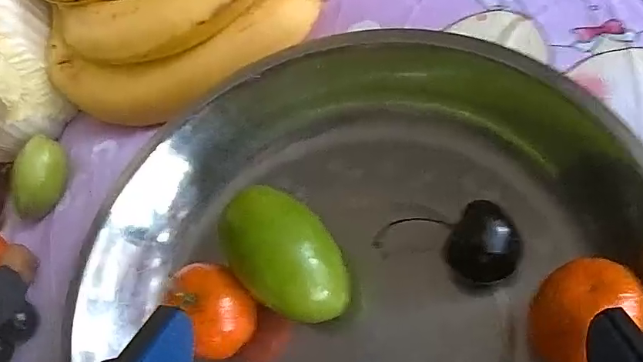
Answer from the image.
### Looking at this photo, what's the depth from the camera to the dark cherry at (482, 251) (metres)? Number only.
0.152

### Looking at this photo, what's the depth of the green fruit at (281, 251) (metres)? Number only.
0.154

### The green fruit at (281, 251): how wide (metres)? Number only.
0.035

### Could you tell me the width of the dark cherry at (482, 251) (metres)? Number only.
0.025

